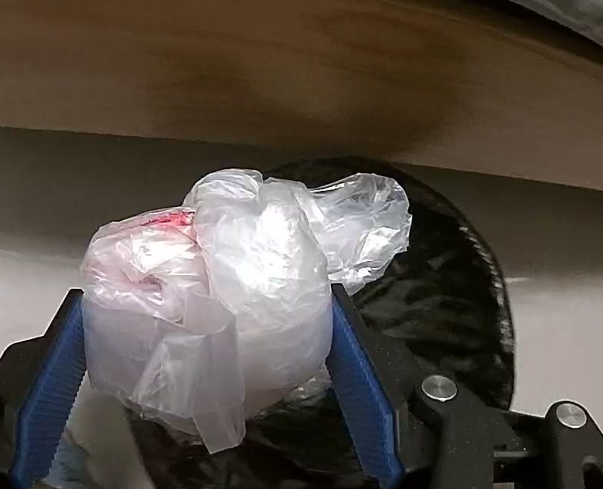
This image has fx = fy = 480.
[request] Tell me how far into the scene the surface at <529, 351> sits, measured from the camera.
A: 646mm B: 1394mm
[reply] A: 646mm
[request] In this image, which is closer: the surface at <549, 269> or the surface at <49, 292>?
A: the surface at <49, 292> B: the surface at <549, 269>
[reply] A: the surface at <49, 292>
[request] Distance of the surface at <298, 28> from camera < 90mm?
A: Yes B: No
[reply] B: No
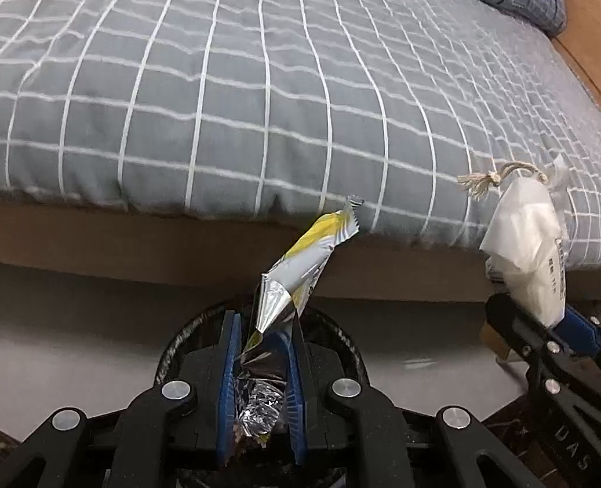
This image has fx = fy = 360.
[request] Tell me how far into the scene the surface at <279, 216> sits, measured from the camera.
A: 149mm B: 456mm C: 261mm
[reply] C: 261mm
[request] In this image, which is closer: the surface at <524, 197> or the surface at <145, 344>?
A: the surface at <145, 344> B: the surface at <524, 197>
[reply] B: the surface at <524, 197>
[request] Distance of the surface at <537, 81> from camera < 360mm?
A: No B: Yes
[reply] A: No
